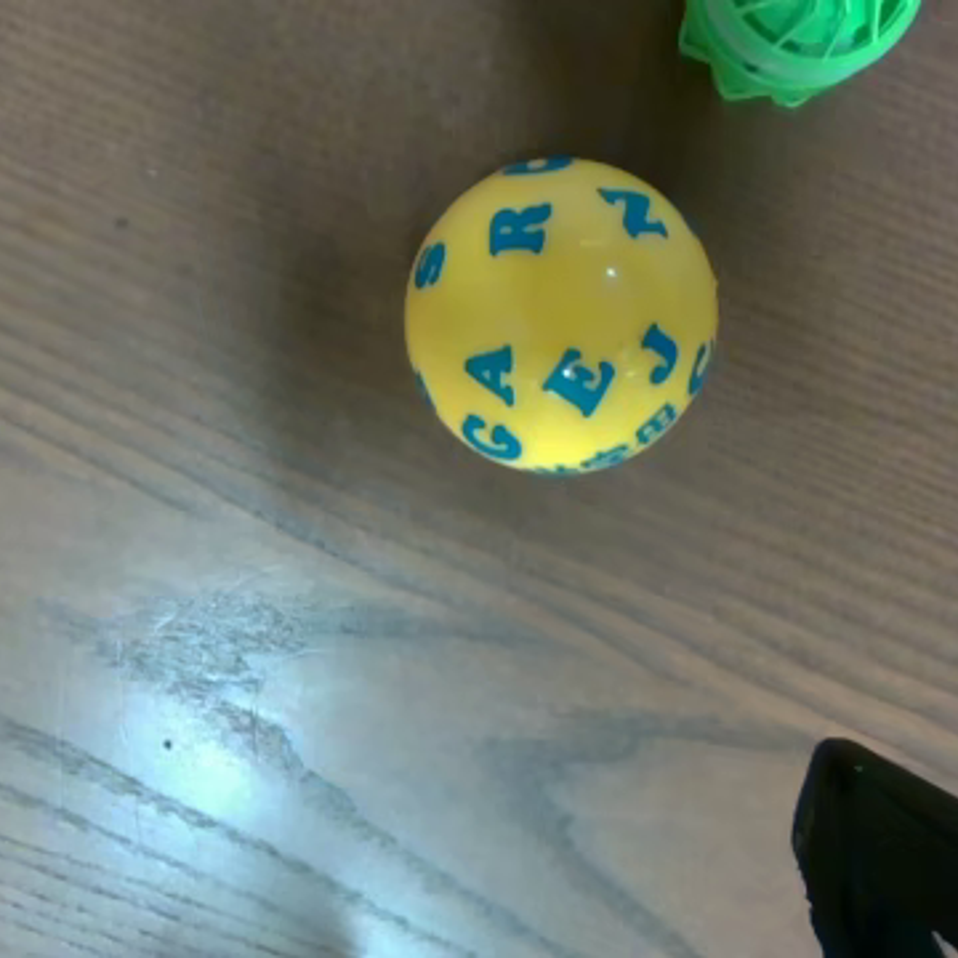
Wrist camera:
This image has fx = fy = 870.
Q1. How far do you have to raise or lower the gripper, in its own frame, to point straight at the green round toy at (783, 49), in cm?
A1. Up 7 cm.

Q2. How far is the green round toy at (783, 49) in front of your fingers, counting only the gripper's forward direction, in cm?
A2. ~15 cm.

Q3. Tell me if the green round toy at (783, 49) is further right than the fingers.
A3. Yes.

